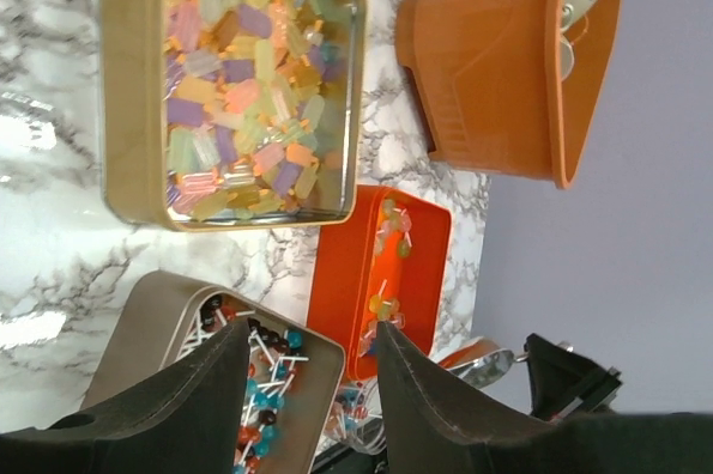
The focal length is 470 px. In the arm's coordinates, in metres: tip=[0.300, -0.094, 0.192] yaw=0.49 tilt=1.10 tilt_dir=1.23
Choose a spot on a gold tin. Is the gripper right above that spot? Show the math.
Gold tin: pixel (133, 8)
Where the gripper would land: (45, 264)
Error right in the picture ≈ 0.042 m
Error up in the picture ≈ 0.127 m
Picture right, in the arm's axes = (cos(yaw), sin(yaw)) = (cos(0.49), sin(0.49)) = (0.882, 0.471)
Picture up, in the arm's axes = (-sin(yaw), cos(yaw)) = (-0.471, 0.882)
Move = error right · picture right + error up · picture up = 0.042 · (0.882, 0.471) + 0.127 · (-0.471, 0.882) = (-0.023, 0.132) m
New position = tip + move = (0.300, -0.094) + (-0.023, 0.132) = (0.277, 0.038) m
Length of the move = √((-0.023)² + 0.132²) = 0.134 m
Lined up (within 0.02 m)? 0.134 ≥ 0.02, so no
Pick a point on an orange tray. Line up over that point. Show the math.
Orange tray: pixel (349, 277)
Where the gripper would land: (45, 264)
Error right in the picture ≈ 0.239 m
Error up in the picture ≈ -0.051 m
Picture right, in the arm's axes = (cos(yaw), sin(yaw)) = (cos(0.49), sin(0.49)) = (0.882, 0.471)
Picture up, in the arm's axes = (-sin(yaw), cos(yaw)) = (-0.471, 0.882)
Move = error right · picture right + error up · picture up = 0.239 · (0.882, 0.471) + (-0.051) · (-0.471, 0.882) = (0.235, 0.068) m
New position = tip + move = (0.300, -0.094) + (0.235, 0.068) = (0.535, -0.026) m
Length of the move = √(0.235² + 0.068²) = 0.245 m
Already lined up (within 0.02 m)? 0.245 ≥ 0.02, so no
